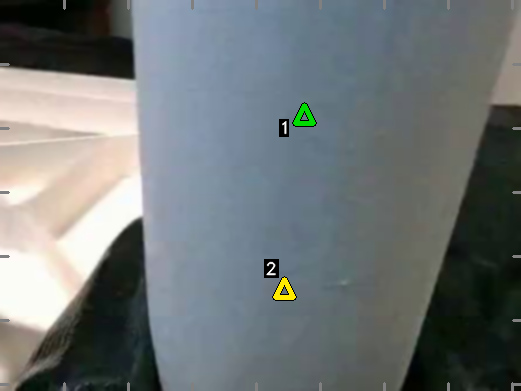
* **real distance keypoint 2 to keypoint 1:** 2.1 centimeters
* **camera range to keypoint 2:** 5.6 centimeters
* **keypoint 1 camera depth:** 4.8 centimeters
